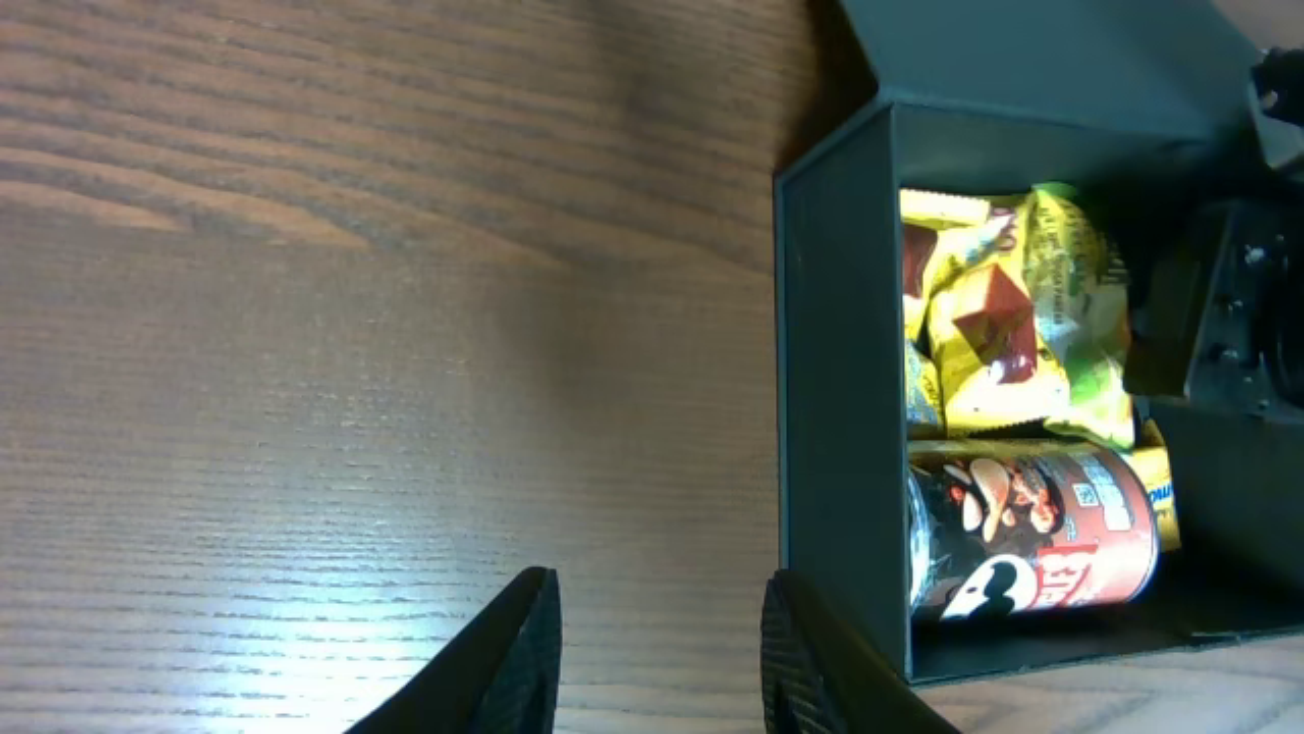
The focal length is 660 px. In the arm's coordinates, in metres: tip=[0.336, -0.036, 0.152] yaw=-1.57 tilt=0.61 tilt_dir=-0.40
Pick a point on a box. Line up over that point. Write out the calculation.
Box: at (1080, 92)
Going straight down, the gripper lands at: (543, 495)
Offset right in the image ~ 0.176 m
Offset up in the image ~ 0.144 m
Image right, in the arm's axes = (cos(yaw), sin(yaw)) = (cos(-1.57), sin(-1.57)) = (0.001, -1.000)
Image up, in the arm's axes = (-sin(yaw), cos(yaw)) = (1.000, 0.001)
Move = offset right * image right + offset up * image up = 0.176 * (0.001, -1.000) + 0.144 * (1.000, 0.001) = (0.144, -0.176) m
New position = tip + move = (0.336, -0.036) + (0.144, -0.176) = (0.480, -0.212) m
Length of the move = sqrt(0.144**2 + (-0.176)**2) = 0.227 m
Lined up to begin with (within 0.02 m)? 0.227 >= 0.02, so no
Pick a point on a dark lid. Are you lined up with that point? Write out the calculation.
Dark lid: at (1115, 64)
Going straight down, the gripper lands at: (543, 495)
Offset right in the image ~ 0.202 m
Offset up in the image ~ 0.164 m
Image right, in the arm's axes = (cos(yaw), sin(yaw)) = (cos(-1.57), sin(-1.57)) = (0.001, -1.000)
Image up, in the arm's axes = (-sin(yaw), cos(yaw)) = (1.000, 0.001)
Move = offset right * image right + offset up * image up = 0.202 * (0.001, -1.000) + 0.164 * (1.000, 0.001) = (0.164, -0.202) m
New position = tip + move = (0.336, -0.036) + (0.164, -0.202) = (0.500, -0.238) m
Length of the move = sqrt(0.164**2 + (-0.202)**2) = 0.260 m
Lined up (within 0.02 m)? 0.260 >= 0.02, so no
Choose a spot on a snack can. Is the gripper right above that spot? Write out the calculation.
Snack can: at (1034, 516)
Going straight down, the gripper lands at: (543, 495)
Offset right in the image ~ 0.156 m
Offset up in the image ~ -0.003 m
Image right, in the arm's axes = (cos(yaw), sin(yaw)) = (cos(-1.57), sin(-1.57)) = (0.001, -1.000)
Image up, in the arm's axes = (-sin(yaw), cos(yaw)) = (1.000, 0.001)
Move = offset right * image right + offset up * image up = 0.156 * (0.001, -1.000) + (-0.003) * (1.000, 0.001) = (-0.003, -0.156) m
New position = tip + move = (0.336, -0.036) + (-0.003, -0.156) = (0.333, -0.192) m
Length of the move = sqrt((-0.003)**2 + (-0.156)**2) = 0.156 m
Lined up (within 0.02 m)? 0.156 >= 0.02, so no
